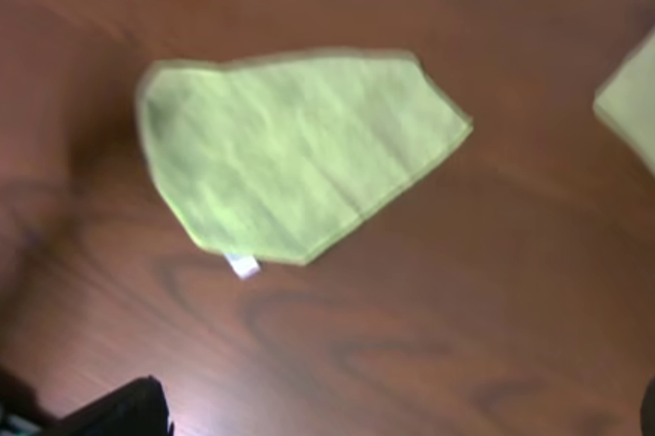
The cloth at pixel column 292, row 138 has a depth from the camera of 0.519 m.
The breadth of the cloth at pixel column 292, row 138 is about 0.322 m.
